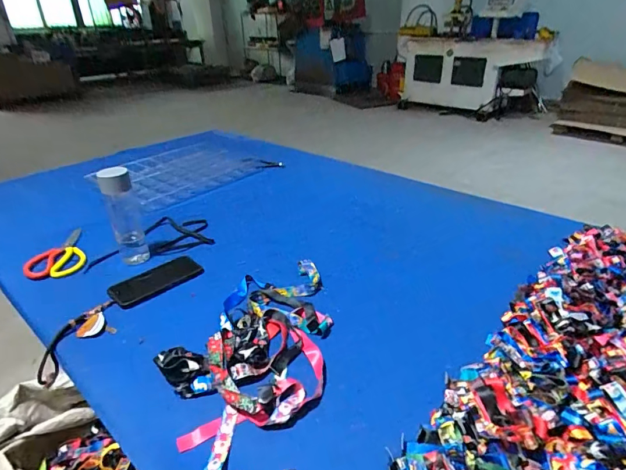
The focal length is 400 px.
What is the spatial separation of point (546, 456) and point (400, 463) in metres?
0.163

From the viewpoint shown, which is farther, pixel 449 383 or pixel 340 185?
pixel 340 185

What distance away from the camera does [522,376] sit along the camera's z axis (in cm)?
53.6

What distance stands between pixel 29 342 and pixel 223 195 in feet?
3.853

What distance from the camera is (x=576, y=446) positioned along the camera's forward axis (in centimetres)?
45.1

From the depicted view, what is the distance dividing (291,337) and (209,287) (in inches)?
8.51

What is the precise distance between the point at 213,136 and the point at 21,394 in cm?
105.5

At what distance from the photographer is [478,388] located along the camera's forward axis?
0.511 metres

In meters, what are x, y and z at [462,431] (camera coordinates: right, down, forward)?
(0.173, 0.227, 0.465)

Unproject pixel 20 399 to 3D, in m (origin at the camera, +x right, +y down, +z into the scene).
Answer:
(-0.634, 0.358, 0.875)

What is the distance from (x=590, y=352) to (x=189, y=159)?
123.5 centimetres

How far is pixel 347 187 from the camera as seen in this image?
1250mm

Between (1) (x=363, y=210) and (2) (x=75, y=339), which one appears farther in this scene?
(1) (x=363, y=210)

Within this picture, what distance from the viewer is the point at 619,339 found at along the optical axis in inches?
23.24

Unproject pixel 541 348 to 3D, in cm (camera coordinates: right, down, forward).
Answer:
(32.3, 15.9, 56.8)

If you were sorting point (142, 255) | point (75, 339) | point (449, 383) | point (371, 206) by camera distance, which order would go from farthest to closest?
point (371, 206)
point (142, 255)
point (75, 339)
point (449, 383)

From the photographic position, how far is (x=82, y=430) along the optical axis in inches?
37.84

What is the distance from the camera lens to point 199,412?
0.613 m

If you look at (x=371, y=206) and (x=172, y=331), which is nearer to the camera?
(x=172, y=331)

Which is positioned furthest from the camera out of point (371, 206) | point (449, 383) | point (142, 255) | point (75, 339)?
point (371, 206)

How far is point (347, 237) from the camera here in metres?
1.244

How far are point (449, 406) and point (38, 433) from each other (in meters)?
0.883

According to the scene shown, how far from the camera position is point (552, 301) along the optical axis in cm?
63.6
